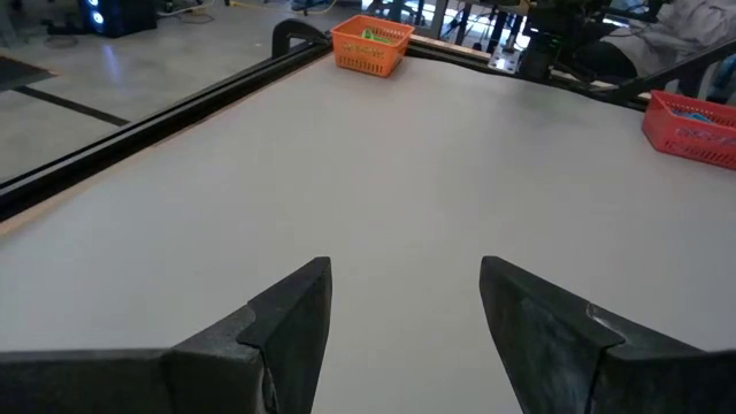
more distant: point (x=590, y=166) or point (x=483, y=215): point (x=590, y=166)
Euclidean point (x=677, y=153)–point (x=284, y=58) (cm): 60.6
nearest to cam (point (x=543, y=238)|point (x=98, y=125)): point (x=543, y=238)
farther of point (x=406, y=202) and point (x=284, y=58): point (x=284, y=58)
point (x=677, y=153) depth (cm): 53.2
est. distance point (x=98, y=125) to point (x=406, y=202) (cm): 210.9
Euclidean distance point (x=543, y=238) to point (x=590, y=166) (cm): 19.2
